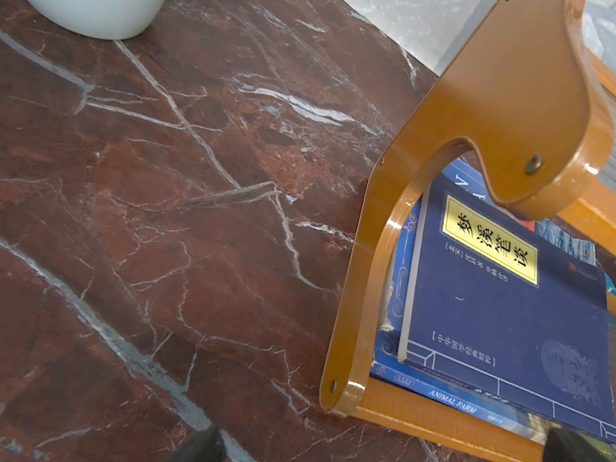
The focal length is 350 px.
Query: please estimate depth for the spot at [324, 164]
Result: Its depth is about 286 mm.
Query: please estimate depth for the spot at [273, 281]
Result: Its depth is about 223 mm.
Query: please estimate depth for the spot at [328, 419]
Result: Its depth is about 195 mm.
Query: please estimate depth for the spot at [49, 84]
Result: Its depth is about 236 mm.
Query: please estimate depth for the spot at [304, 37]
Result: Its depth is about 353 mm.
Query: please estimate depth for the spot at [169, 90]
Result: Its depth is about 264 mm.
